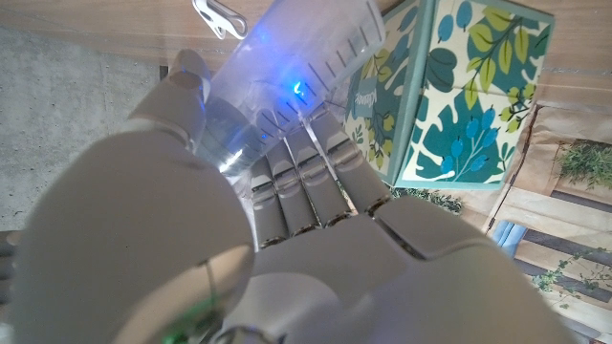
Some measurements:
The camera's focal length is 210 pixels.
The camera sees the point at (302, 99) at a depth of 10.8 cm.
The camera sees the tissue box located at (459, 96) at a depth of 15.5 cm.
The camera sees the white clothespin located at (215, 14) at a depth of 21.3 cm.
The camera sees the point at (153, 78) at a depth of 79.9 cm.
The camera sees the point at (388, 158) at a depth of 17.0 cm.
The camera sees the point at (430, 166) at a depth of 16.8 cm.
